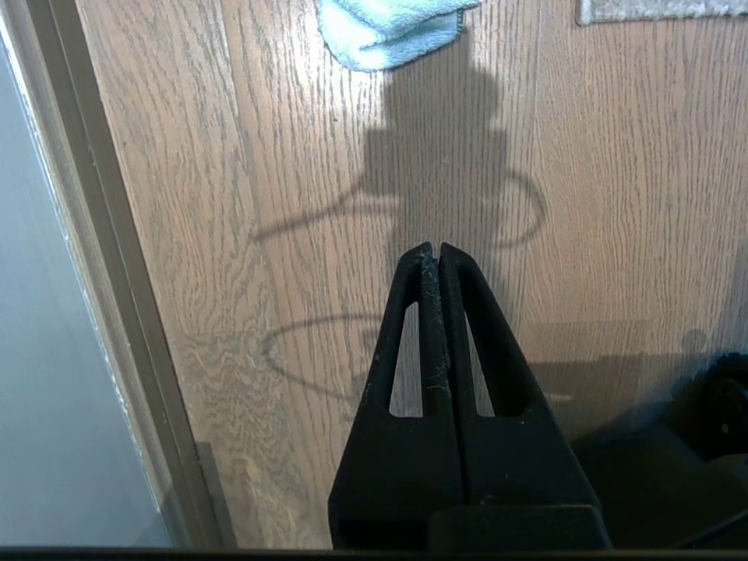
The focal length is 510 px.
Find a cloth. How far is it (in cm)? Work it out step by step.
Location: (379, 32)
Opposite edges: (322, 35), (457, 35)
Size in pixels = 457 − 322 = 135 px
True size ≈ 10.6 cm
Distance = focal length × true size ÷ size in pixels = 510 × 10.6 ÷ 135 = 40.0 cm
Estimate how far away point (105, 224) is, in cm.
43.4
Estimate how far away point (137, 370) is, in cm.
47.9
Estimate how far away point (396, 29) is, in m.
0.381
